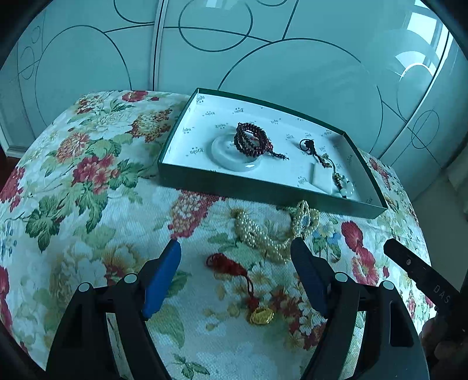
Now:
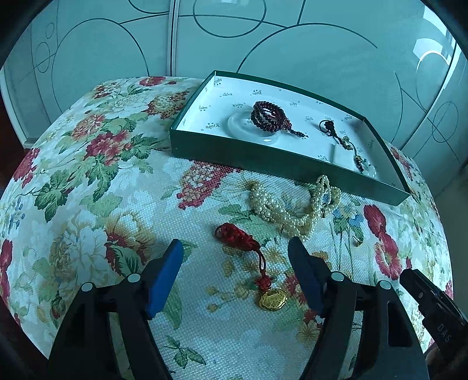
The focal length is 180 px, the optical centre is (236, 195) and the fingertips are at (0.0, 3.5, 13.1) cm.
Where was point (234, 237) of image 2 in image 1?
[223, 264]
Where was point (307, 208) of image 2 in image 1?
[288, 232]
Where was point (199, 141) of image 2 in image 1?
[186, 173]
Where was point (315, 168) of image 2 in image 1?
[295, 195]
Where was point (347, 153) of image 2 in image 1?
[326, 172]
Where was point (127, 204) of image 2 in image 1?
[121, 236]
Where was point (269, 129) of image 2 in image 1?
[252, 154]
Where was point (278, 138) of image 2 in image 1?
[260, 162]
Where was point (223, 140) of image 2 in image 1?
[209, 173]
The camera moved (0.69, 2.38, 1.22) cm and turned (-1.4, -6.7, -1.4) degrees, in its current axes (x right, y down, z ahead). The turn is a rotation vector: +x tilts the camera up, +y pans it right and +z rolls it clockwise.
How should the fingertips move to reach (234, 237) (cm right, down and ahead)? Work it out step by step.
Match in image 1: (223, 264)
Lens distortion: too large to triangulate
Depth ≈ 12.9 cm
Right of the camera = (x - centre x) × depth / focal length = (234 - 236) × 12.9 / 180 = -0.1 cm
Down from the camera = (y - centre y) × depth / focal length = (237 - 195) × 12.9 / 180 = 3.0 cm
Offset = (right, down, depth) - fingertips = (-0.1, 3.0, 12.9) - (0.0, 3.5, 13.1) = (-0.1, -0.5, -0.2) cm
Is that point where the fingertips would close? yes
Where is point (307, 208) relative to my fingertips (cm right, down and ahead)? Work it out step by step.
Match in image 1: (288, 232)
Lens distortion: small
With the camera's turn undone = (288, 232) rotated by (1.4, 6.7, 1.4) degrees = (310, 230)
Shift in y = 230 - 208 = 22 px
Pixels from centre = 230 - 195 = 35 px
Depth = (focal length × move down - pixels from centre × move ahead) / shift = (180 × 2.38 - 35 × 1.22) / 22 = (428.4 - 42.7) / 22 = 385.7 / 22 = 17.5 cm
Right of the camera ≈ 7.4 cm
Down from the camera ≈ 1.4 cm
Offset = (right, down, depth) - fingertips = (7.4, 1.4, 17.5) - (0.0, 3.5, 13.1) = (7.4, -2.1, 4.4) cm
Is that point where the fingertips would close? no
